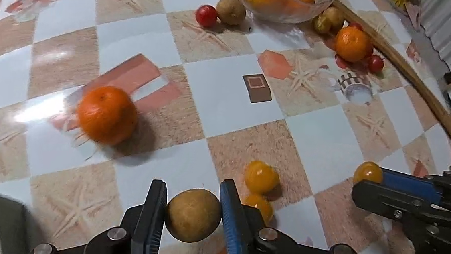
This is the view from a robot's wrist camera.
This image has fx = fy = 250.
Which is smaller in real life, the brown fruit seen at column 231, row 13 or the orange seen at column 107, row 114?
the brown fruit
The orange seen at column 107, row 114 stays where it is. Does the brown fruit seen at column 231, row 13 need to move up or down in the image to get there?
down
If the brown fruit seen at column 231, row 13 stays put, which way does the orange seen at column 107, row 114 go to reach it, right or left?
right
